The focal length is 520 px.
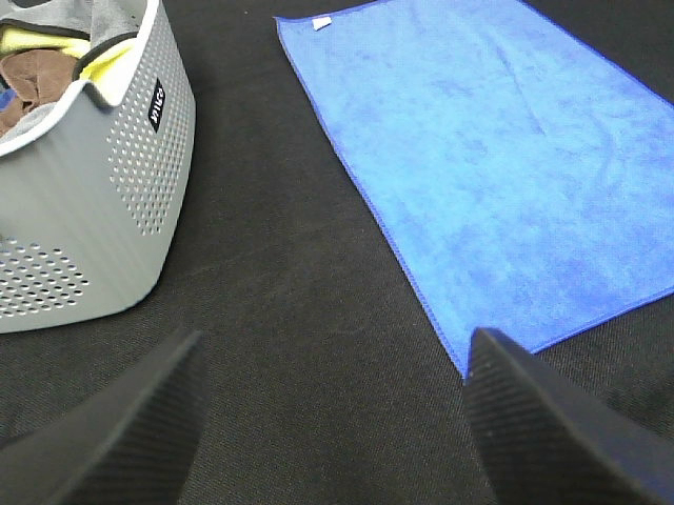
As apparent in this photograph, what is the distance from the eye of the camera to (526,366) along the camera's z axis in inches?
3.81

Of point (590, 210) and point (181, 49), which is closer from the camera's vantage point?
point (590, 210)

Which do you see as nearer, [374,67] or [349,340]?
[349,340]

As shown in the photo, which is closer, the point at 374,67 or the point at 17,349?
the point at 17,349

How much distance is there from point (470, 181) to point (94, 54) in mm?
396

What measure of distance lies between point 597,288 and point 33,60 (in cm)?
62.6

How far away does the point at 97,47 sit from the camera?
0.526m

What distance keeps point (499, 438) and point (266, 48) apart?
695 mm

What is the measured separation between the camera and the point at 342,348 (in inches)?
15.95

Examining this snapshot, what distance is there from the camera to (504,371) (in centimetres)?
9.8

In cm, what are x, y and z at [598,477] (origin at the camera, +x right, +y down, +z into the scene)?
(3.4, 3.2, 6.7)

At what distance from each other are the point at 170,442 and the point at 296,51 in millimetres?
668

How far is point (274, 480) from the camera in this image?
0.347 m

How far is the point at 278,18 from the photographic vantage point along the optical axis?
75.5 cm

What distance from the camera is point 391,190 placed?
51.2cm

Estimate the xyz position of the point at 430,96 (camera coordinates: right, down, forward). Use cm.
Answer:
(11.0, -15.5, 60.5)

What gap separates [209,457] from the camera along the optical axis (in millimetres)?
363

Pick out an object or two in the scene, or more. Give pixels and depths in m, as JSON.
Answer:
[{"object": "towel", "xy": [496, 168], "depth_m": 0.514}, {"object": "basket", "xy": [95, 200], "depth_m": 0.371}]
